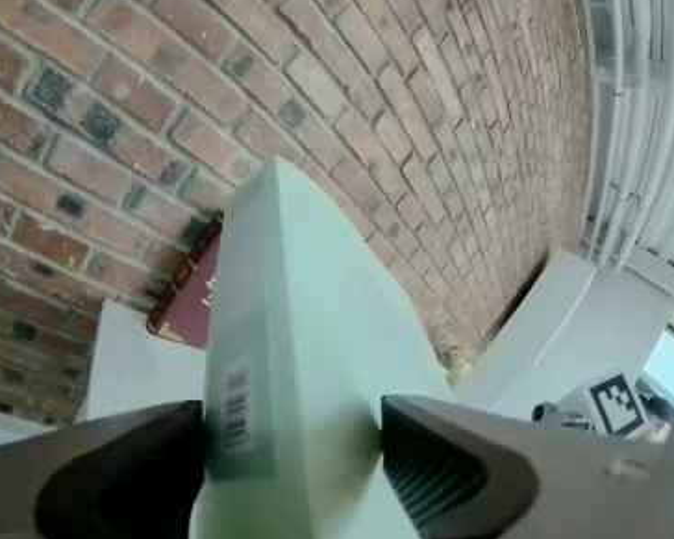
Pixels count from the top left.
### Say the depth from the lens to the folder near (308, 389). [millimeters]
76 millimeters

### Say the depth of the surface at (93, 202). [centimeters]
27.5 centimeters

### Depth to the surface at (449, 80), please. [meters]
0.515 meters

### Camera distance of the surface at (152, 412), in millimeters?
63 millimeters

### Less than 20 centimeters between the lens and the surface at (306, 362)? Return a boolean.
true

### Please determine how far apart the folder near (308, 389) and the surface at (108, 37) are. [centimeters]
40.7 centimeters

